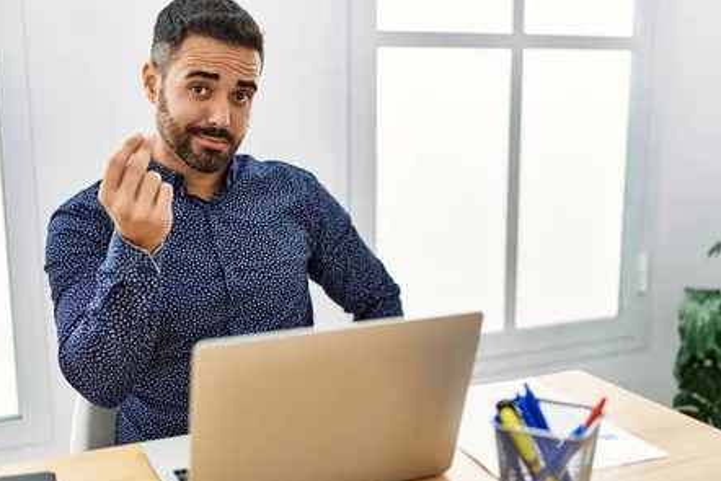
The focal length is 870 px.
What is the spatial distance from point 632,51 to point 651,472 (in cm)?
185

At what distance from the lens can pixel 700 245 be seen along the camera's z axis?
2.81m

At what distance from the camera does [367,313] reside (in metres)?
1.64

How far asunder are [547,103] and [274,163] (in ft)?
3.85

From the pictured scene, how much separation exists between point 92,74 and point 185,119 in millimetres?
570

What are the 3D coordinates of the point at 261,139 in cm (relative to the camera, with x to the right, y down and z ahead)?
(-24, -24, 209)

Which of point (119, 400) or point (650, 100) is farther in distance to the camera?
point (650, 100)

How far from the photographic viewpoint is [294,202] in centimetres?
159

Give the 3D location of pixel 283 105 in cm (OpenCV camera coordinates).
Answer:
(-19, -32, 210)

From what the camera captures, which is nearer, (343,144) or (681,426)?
(681,426)

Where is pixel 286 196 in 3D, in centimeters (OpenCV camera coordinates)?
(-13, -8, 159)

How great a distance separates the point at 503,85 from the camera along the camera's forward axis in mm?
2461

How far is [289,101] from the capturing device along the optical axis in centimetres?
211

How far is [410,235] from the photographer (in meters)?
2.40

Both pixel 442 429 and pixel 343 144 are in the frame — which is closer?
pixel 442 429

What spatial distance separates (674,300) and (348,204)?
1.22m

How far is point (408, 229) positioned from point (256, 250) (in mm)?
959

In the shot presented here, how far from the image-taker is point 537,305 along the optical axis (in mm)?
2642

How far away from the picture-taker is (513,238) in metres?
2.53

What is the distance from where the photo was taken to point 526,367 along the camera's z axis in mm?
2584

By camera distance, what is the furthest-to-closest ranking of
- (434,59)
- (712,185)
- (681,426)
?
(712,185) > (434,59) > (681,426)

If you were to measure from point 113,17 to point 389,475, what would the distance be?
4.33 feet

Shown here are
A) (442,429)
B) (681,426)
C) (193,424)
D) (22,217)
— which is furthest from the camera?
(22,217)
